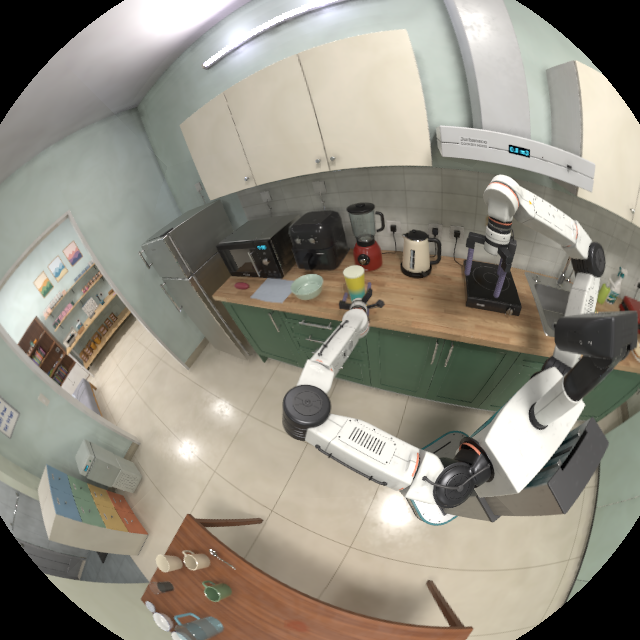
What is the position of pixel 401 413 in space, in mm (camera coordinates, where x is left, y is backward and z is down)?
(-603, -1501, 692)

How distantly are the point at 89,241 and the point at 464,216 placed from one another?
2.738 meters

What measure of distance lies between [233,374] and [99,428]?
5.359 ft

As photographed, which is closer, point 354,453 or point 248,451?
point 354,453

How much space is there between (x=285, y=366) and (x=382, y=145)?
1.866 metres

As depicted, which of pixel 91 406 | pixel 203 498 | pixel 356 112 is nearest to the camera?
pixel 356 112

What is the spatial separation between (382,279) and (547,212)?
90.2cm

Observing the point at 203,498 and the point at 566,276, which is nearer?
the point at 566,276

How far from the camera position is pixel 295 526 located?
3.499ft

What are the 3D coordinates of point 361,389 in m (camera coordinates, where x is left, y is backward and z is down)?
(-0.331, -1.726, 0.554)

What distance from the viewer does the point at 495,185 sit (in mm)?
322

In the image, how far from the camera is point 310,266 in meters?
1.255

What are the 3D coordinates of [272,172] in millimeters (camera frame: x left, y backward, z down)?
(238, -951, -740)

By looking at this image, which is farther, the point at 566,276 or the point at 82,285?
the point at 82,285

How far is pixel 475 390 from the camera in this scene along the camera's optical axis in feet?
3.592

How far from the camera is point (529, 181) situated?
0.624 m

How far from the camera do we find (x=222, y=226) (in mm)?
1615

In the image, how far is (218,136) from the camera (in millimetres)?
854

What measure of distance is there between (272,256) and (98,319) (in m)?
4.856

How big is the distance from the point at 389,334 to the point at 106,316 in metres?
5.463

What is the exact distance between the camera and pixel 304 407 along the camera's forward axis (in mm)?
437

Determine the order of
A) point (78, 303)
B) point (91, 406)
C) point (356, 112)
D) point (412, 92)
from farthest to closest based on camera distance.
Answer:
point (78, 303), point (91, 406), point (356, 112), point (412, 92)

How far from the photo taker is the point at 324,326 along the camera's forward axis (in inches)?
46.62
